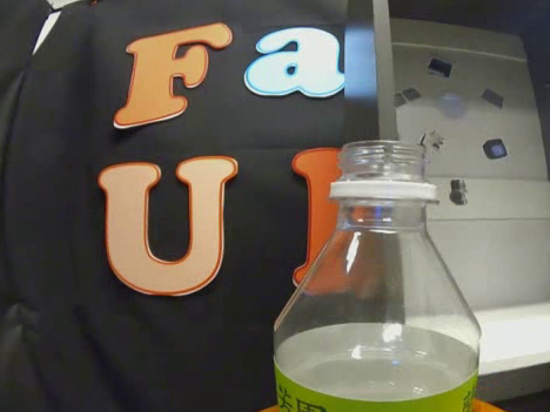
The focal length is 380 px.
Measured from the camera, the farther of the green-labelled bottle at 374,370 and the point at 222,328 is the point at 222,328.
A string stretched from the green-labelled bottle at 374,370 to the point at 222,328 would measure 42.5 centimeters.
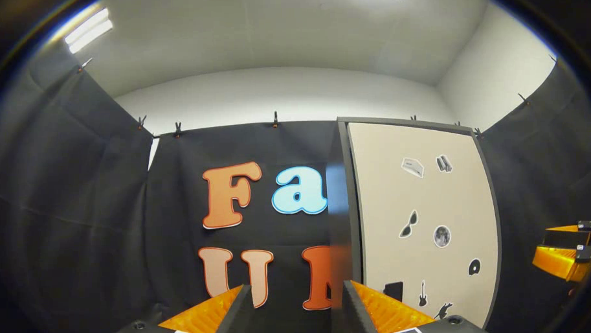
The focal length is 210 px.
Measured from the camera, the farther of the point at 454,154 and the point at 309,214 is the point at 309,214.
A string stretched from the point at 168,216 to the point at 309,214 would measure 64.1 centimeters.
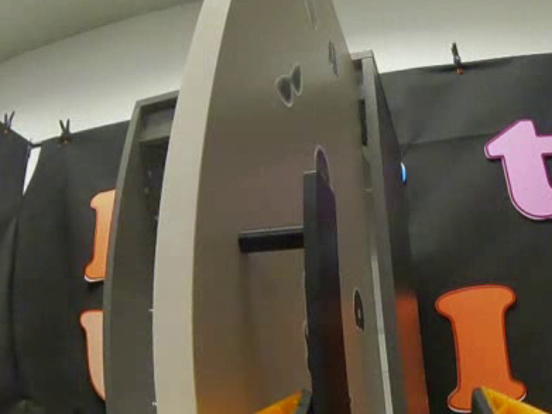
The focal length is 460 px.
Measured from the camera, the farther of the point at 532,37 and the point at 524,72 is the point at 532,37.
A string stretched from the point at 532,37 to the point at 100,54 would measure 229.2 centimeters.
